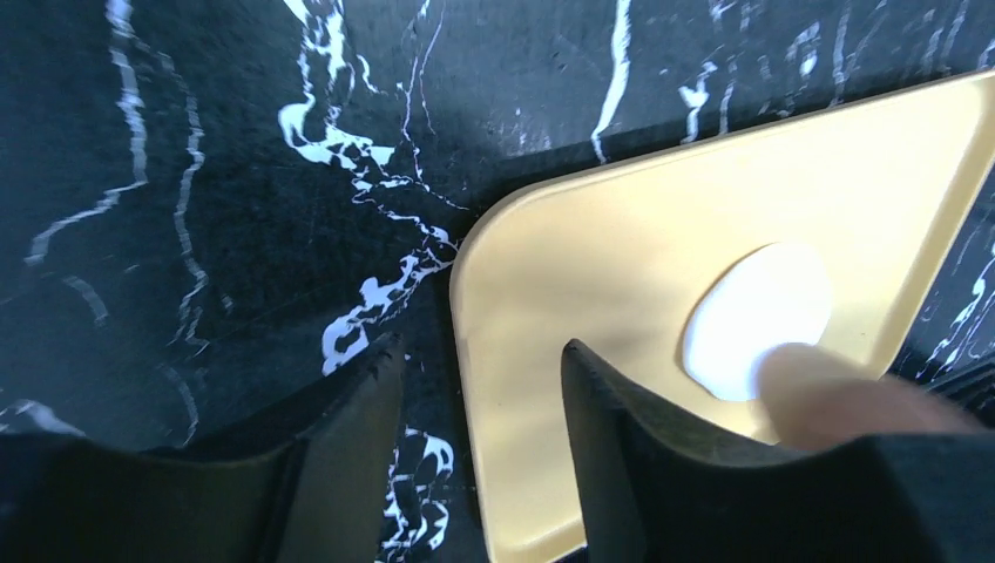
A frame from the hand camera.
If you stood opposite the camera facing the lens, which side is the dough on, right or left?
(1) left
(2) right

(1) left

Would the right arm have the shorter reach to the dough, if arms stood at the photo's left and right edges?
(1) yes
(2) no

(1) yes

